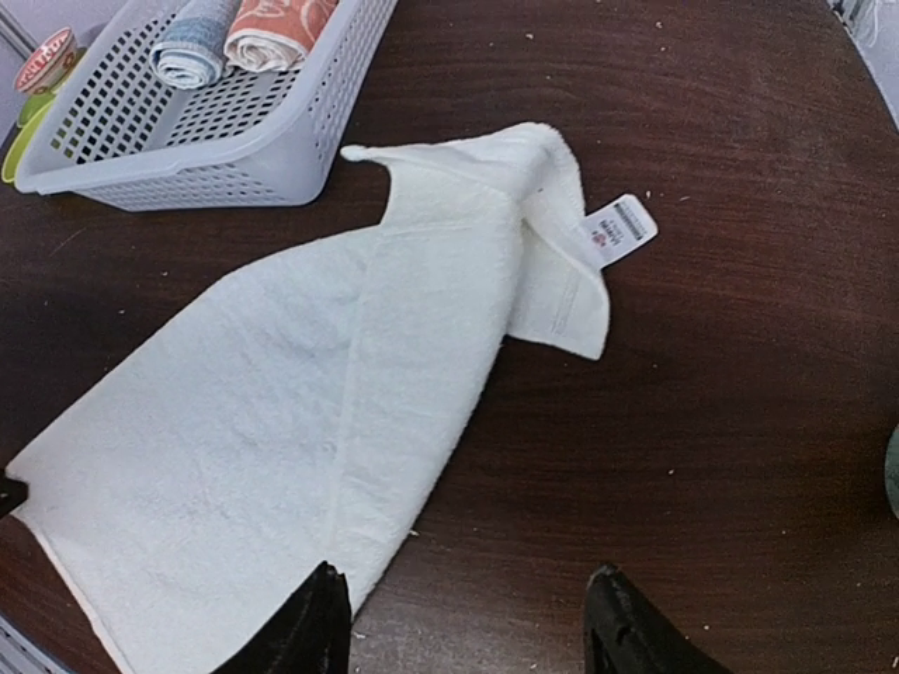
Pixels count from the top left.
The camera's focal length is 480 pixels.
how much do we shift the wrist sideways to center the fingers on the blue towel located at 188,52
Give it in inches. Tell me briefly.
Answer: 8.9 inches left, roughly.
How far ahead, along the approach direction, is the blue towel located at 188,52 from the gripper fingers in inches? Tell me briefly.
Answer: 12.3 inches from the fingertips.
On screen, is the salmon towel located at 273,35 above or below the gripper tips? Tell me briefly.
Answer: The salmon towel located at 273,35 appears above the gripper tips in the photo.
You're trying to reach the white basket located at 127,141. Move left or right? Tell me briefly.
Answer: My answer: left.
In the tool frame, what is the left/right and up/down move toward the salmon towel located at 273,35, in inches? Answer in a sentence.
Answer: It's 5.6 inches left and 6.9 inches up.
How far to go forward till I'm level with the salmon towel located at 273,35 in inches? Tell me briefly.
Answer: 11.7 inches in the pointing direction.
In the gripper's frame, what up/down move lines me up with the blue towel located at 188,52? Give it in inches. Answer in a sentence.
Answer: The gripper should go 7.1 inches up.
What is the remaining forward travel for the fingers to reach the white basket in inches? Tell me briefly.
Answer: About 11.4 inches along the axis.
